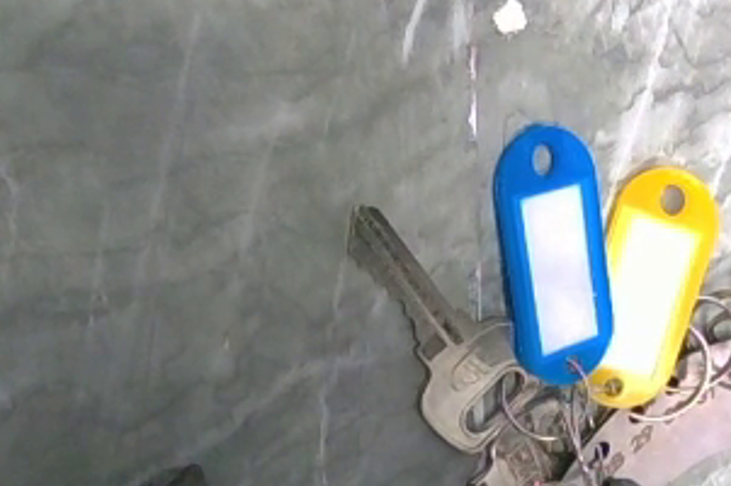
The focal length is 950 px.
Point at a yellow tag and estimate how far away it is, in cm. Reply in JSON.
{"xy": [654, 285], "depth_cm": 19.0}
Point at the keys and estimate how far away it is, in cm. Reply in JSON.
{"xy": [443, 402], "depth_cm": 17.7}
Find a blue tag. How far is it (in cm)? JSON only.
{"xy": [552, 256], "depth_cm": 17.6}
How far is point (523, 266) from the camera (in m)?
0.174
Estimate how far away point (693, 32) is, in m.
0.189
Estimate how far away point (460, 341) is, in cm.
17.5
